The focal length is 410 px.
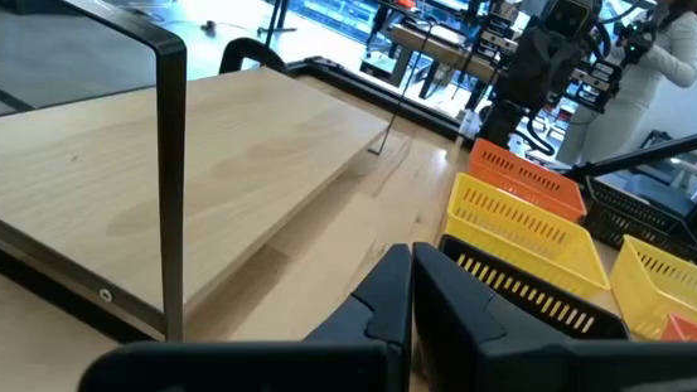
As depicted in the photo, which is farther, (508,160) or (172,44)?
(508,160)

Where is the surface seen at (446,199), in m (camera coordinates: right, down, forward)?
(0.125, 0.005, 0.512)

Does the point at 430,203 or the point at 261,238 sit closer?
the point at 261,238

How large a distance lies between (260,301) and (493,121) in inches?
21.93

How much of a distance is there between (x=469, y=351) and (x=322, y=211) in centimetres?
34.6

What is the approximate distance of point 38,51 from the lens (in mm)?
2446

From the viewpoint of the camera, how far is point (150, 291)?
213 millimetres

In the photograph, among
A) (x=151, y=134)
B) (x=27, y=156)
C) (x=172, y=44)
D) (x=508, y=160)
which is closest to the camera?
(x=172, y=44)

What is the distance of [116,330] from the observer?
0.231 metres

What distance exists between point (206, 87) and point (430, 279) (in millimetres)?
429

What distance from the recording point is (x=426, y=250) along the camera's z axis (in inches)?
3.93

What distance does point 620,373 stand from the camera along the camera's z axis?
0.034 m

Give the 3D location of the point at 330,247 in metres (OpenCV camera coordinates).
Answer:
(-0.015, 0.045, 0.360)

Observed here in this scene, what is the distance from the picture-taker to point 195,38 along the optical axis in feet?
11.610

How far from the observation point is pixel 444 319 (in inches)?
2.85

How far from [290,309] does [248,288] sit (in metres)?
0.033

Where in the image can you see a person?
(677, 35)

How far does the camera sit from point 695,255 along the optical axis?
1.947 feet
